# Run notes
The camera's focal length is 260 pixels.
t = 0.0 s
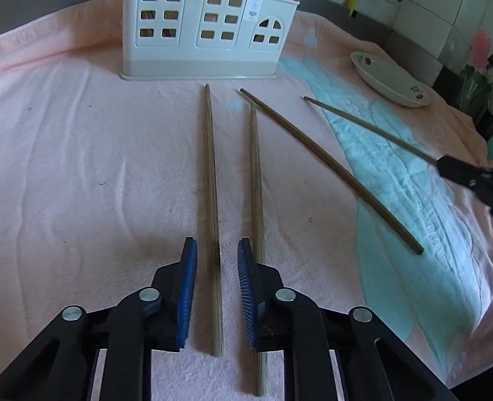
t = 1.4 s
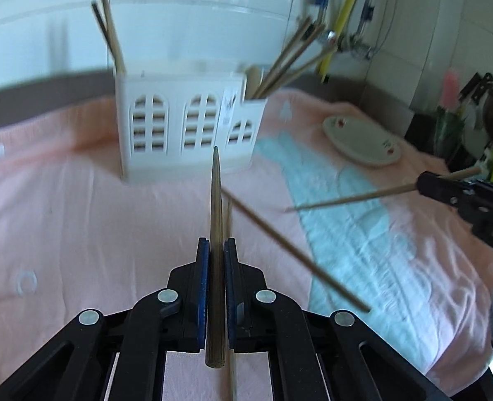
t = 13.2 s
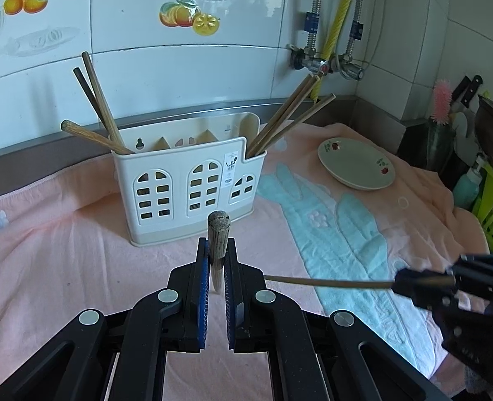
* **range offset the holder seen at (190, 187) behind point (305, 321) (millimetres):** 212
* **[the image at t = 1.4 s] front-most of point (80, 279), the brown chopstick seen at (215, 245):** brown chopstick seen at (215, 245)
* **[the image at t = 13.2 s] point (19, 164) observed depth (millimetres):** 256
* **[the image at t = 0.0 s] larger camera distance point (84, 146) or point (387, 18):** point (387, 18)
